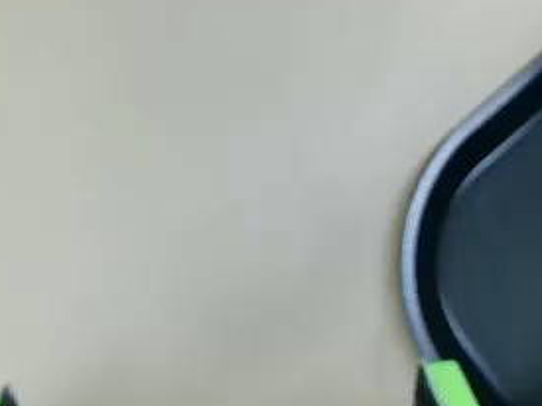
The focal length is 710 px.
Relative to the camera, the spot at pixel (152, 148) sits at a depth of 24.8cm.
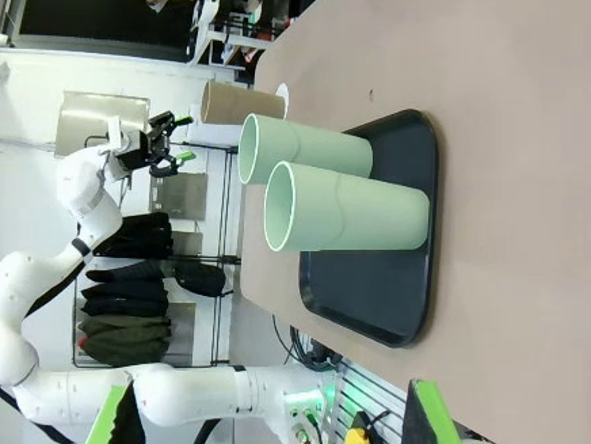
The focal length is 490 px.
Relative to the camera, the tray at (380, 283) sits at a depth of 59.2cm.
